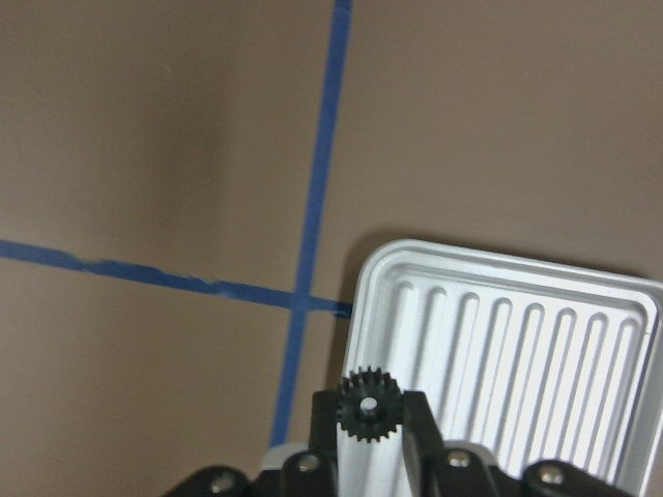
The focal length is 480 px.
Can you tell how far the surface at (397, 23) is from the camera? Approximately 308 millimeters.
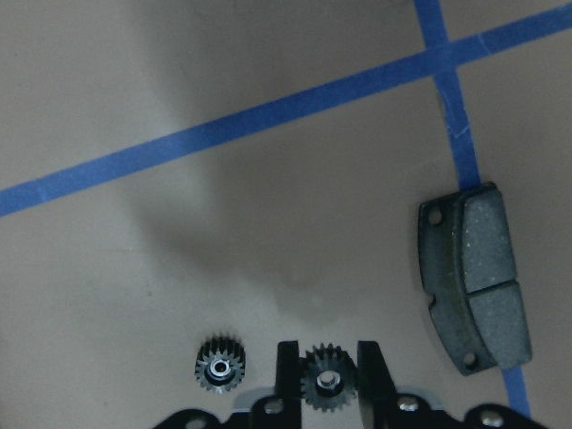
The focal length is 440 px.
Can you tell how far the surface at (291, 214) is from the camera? Approximately 186 millimeters.
